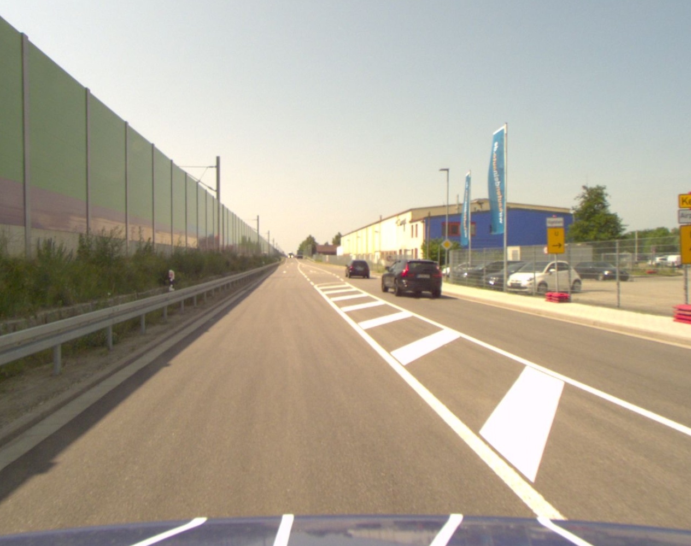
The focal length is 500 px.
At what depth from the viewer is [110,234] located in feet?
52.2

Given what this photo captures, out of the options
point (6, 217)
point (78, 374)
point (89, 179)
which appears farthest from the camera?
point (89, 179)

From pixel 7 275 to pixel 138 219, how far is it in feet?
38.4

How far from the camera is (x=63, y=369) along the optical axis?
726cm

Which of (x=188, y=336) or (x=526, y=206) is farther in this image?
(x=526, y=206)

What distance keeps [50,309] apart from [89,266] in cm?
473

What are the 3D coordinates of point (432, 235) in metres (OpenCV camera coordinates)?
(9.78, -4.56, 61.35)

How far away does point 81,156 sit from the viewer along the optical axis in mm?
14006

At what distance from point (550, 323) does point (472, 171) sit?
77.3 ft

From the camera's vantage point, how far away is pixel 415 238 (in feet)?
217

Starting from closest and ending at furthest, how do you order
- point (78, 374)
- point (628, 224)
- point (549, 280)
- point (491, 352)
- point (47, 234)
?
point (78, 374) < point (491, 352) < point (47, 234) < point (549, 280) < point (628, 224)

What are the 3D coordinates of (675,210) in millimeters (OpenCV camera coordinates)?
(7358, -1424, 12306)

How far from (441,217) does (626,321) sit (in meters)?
48.3

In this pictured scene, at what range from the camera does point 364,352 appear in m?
8.87

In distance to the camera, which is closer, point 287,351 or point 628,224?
point 287,351

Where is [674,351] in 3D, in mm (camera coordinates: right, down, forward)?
(6141, 1487, 10341)

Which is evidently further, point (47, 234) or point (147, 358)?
point (47, 234)

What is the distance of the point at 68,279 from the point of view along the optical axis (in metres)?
11.8

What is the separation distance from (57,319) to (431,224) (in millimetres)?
54929

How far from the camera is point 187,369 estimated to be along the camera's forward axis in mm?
7591

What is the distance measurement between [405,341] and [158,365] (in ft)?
15.8

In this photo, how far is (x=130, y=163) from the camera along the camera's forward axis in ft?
61.0

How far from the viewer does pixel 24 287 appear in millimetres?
8457
